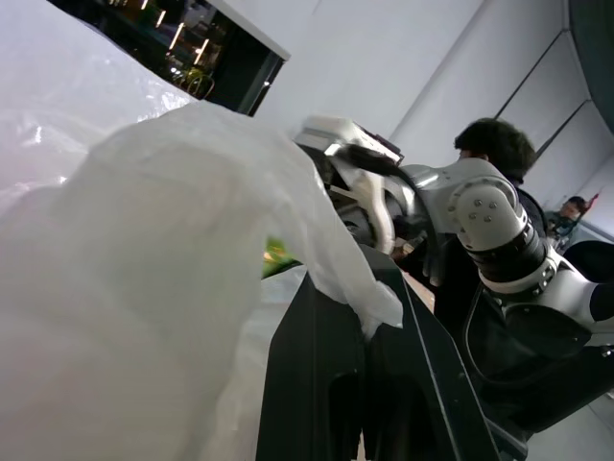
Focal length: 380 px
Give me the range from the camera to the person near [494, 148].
It's about 95.1 centimeters away.
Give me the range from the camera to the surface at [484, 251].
It's about 29.8 centimeters away.
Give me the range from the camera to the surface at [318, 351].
It's about 6.0 centimeters away.
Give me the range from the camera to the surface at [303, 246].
It's about 7.2 centimeters away.
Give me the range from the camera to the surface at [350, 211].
It's about 23.1 centimeters away.
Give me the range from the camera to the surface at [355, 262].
It's about 7.0 centimeters away.
